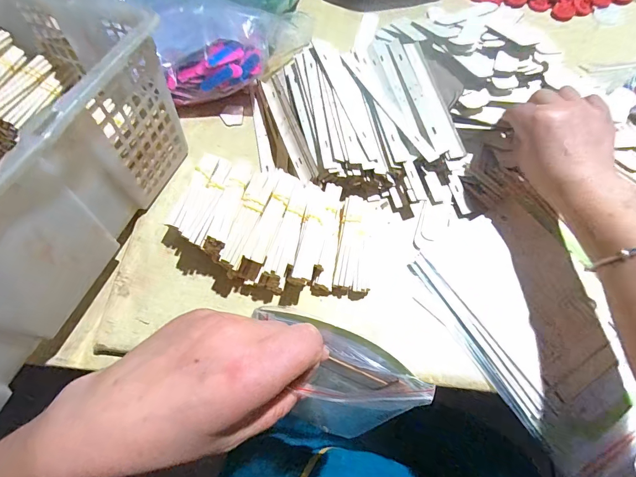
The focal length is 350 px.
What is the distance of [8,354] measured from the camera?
31.4 cm

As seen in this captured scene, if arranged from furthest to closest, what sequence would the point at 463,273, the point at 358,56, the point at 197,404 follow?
the point at 358,56, the point at 463,273, the point at 197,404

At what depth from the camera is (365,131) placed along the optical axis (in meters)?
0.425

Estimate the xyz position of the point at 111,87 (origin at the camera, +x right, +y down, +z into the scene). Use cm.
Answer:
(-18.3, -13.4, 31.4)

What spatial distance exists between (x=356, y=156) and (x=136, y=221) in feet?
0.901

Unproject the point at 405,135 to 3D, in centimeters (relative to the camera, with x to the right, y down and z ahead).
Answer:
(10.6, -12.5, 43.0)

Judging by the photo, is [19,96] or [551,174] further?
[19,96]

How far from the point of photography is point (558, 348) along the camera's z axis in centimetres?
33.2

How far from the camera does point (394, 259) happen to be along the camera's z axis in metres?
0.393

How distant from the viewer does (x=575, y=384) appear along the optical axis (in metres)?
0.319

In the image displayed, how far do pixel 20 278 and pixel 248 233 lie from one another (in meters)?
0.194

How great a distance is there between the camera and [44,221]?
0.984 ft

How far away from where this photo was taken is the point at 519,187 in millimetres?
416

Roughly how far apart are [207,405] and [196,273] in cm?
24.2

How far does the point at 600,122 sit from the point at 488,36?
0.743 feet

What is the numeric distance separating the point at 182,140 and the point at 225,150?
57 mm

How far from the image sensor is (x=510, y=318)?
1.172 feet

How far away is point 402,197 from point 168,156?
0.290 meters

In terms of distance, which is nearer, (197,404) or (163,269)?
(197,404)

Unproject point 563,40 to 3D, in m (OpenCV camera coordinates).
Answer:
(0.375, -0.302, 0.541)

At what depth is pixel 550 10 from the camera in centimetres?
57.4

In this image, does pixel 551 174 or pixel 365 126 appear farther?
pixel 365 126

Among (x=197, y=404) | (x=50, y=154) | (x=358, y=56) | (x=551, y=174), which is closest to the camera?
(x=197, y=404)
